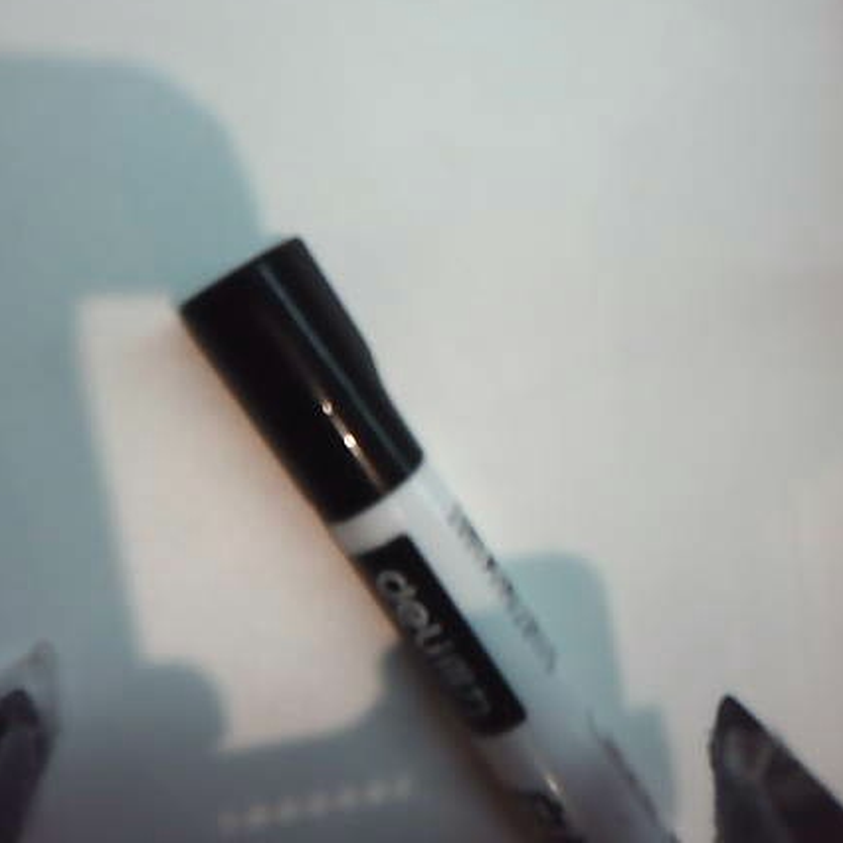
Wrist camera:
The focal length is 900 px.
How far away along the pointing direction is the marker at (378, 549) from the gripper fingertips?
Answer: About 0.018 m.
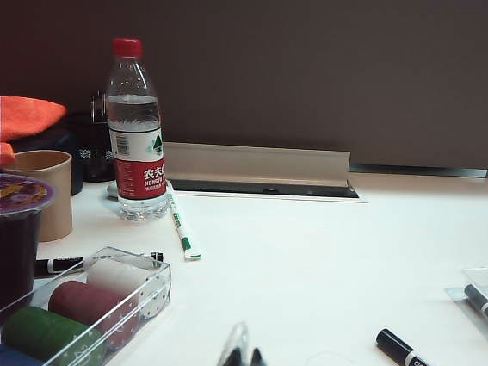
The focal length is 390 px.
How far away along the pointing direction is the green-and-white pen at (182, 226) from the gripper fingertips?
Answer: About 0.372 m.
